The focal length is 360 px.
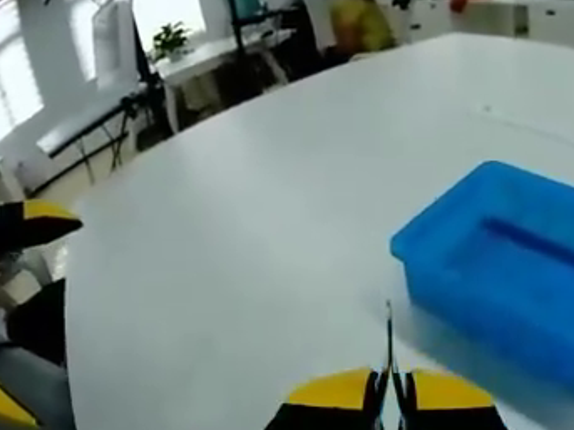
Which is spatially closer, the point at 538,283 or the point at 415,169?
the point at 538,283

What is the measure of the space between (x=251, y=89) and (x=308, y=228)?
90.00 inches

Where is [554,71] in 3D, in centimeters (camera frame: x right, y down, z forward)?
(50.5, -28.8, 50.3)

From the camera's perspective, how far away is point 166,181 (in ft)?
1.709

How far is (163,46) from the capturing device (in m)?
2.724

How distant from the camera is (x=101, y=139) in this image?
13.029 feet

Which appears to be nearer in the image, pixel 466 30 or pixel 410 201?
pixel 410 201

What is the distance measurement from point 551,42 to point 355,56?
1525 millimetres

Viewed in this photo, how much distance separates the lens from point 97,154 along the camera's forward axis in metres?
3.990

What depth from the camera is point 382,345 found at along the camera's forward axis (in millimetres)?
206

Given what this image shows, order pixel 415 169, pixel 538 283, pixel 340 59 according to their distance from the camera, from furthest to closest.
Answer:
pixel 340 59 > pixel 415 169 > pixel 538 283

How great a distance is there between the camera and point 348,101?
58.2cm

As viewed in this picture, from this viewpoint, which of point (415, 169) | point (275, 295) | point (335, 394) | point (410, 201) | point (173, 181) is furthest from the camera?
point (173, 181)

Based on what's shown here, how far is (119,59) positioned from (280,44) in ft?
5.672

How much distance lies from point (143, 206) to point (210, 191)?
11.2 centimetres

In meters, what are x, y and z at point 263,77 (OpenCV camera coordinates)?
(-0.202, -0.948, 2.371)

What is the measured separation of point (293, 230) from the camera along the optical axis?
330 millimetres

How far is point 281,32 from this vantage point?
2.109 metres

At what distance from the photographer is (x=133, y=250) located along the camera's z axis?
0.389 meters

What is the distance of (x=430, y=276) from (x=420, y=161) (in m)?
0.217

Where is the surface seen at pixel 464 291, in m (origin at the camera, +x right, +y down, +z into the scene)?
(0.089, 0.041, 0.162)

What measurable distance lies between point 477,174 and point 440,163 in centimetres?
12.3
